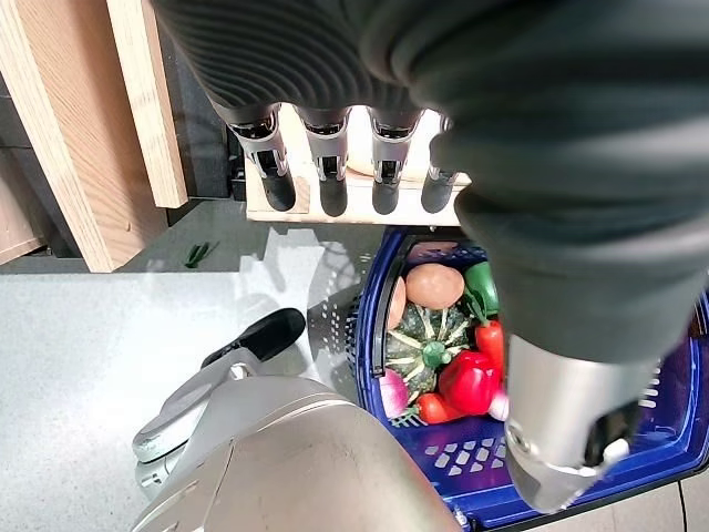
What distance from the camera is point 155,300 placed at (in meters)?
0.630

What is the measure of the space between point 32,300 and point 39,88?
0.577m

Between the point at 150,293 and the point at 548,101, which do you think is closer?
the point at 548,101

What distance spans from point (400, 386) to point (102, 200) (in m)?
0.406

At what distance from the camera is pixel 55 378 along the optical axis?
0.597m

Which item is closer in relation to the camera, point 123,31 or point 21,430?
point 123,31

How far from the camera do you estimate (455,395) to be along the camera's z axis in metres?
0.504

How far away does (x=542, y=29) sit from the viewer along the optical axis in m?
0.040

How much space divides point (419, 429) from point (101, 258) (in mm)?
433

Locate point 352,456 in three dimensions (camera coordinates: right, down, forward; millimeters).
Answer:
(-3, 59, 120)

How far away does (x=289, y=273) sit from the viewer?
685 millimetres

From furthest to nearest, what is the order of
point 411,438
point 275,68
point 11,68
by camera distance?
point 411,438, point 11,68, point 275,68

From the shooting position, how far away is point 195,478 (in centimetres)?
15.2

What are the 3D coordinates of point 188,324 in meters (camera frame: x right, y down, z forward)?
(-0.317, 0.069, 0.642)

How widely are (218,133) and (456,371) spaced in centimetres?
42.7

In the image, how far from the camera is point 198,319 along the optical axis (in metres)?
0.645

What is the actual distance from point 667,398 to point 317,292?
56.8 centimetres

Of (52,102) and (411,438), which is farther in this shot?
(411,438)

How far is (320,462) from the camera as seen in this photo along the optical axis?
0.390ft

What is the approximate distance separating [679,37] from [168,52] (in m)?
0.253

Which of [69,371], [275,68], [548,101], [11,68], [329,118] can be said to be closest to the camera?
[548,101]

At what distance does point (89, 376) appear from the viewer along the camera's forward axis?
60.7 cm

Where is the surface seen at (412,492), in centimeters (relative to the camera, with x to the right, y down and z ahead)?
(1.6, 6.4, 10.7)
